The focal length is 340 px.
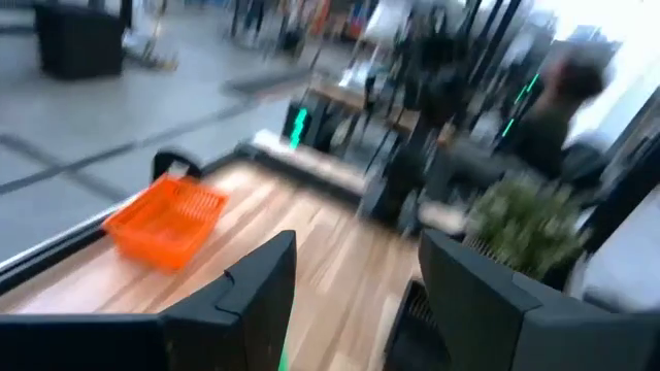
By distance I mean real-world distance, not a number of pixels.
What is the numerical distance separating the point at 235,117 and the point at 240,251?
283.7cm

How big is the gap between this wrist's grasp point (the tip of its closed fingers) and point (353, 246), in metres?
0.537

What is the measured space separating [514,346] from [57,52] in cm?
360.1

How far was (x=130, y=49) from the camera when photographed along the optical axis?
142.67 inches

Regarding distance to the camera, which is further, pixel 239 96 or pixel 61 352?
pixel 239 96

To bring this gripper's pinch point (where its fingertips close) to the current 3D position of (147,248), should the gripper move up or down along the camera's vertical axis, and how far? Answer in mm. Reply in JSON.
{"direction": "down", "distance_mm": 62}

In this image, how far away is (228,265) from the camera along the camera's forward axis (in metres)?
0.506

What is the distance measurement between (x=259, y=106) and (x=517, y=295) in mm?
3739

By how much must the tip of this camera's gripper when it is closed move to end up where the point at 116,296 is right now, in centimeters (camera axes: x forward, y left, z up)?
(29.9, 27.7, -11.5)

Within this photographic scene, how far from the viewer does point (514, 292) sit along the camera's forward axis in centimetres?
6.4

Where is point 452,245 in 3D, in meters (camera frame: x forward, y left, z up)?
(0.090, -0.032, -0.016)

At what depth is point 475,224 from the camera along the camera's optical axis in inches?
21.88

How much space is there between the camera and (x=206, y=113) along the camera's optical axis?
3070 mm

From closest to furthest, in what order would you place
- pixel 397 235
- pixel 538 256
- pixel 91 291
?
pixel 91 291
pixel 538 256
pixel 397 235

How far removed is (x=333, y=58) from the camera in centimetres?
504.1

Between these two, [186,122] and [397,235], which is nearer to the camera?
[397,235]

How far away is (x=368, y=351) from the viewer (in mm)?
448

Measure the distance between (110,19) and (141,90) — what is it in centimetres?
62.2

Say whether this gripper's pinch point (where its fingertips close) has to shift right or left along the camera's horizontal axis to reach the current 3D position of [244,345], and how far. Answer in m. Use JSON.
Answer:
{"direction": "left", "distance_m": 0.025}

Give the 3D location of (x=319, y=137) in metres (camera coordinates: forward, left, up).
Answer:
(2.225, 0.086, 0.336)

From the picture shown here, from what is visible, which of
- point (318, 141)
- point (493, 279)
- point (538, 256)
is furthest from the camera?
point (318, 141)

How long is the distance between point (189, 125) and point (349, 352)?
274.0 cm

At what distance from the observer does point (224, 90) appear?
373.7 centimetres

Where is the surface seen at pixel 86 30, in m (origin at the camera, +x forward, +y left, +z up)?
(2.724, 2.030, 1.303)

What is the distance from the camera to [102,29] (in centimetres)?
285.1

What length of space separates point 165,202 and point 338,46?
497.8 centimetres

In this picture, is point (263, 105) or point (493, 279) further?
point (263, 105)
